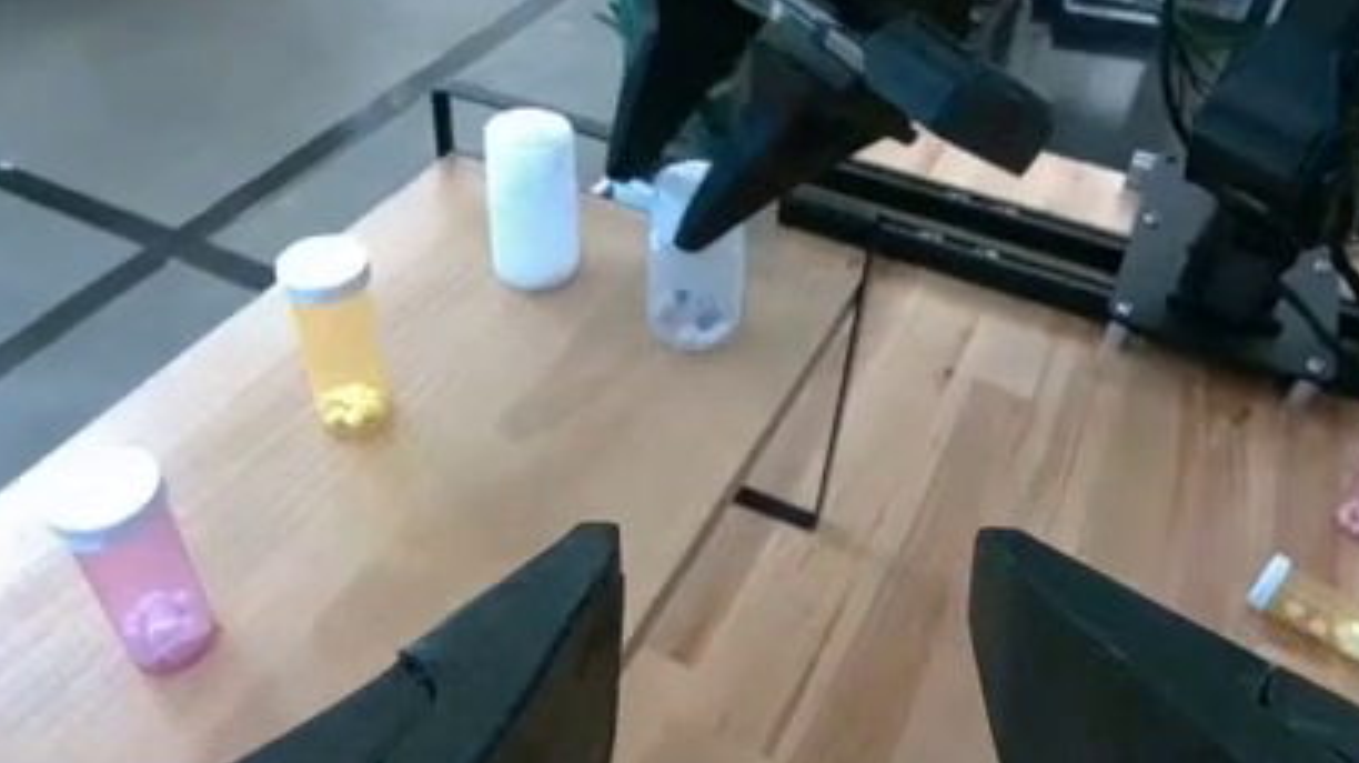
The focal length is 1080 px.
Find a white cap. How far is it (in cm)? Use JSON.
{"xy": [324, 268], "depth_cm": 32.1}
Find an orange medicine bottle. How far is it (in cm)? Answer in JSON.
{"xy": [1294, 598], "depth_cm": 50.2}
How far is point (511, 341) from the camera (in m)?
0.392
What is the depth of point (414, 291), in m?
0.412
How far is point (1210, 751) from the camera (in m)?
0.065
